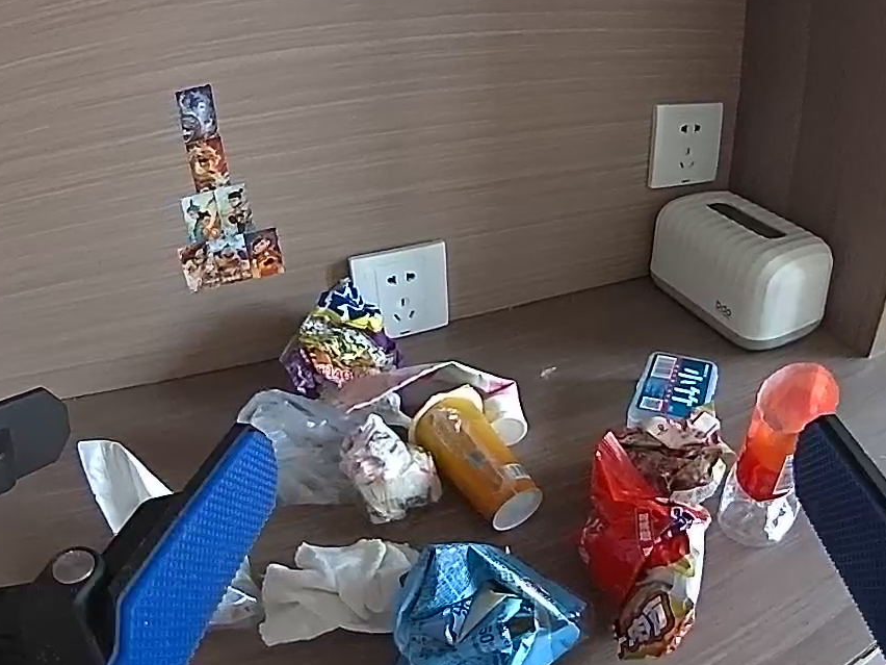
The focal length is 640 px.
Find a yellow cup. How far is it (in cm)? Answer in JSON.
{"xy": [451, 427], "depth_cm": 38.6}
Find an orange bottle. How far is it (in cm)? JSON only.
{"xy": [798, 394], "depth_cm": 33.7}
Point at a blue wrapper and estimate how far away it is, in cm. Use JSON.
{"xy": [480, 619], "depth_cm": 24.5}
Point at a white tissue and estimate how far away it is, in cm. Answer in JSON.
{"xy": [330, 587], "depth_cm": 28.5}
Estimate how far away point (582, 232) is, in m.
0.611
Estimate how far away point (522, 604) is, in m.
0.254
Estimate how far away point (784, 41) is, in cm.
55.8
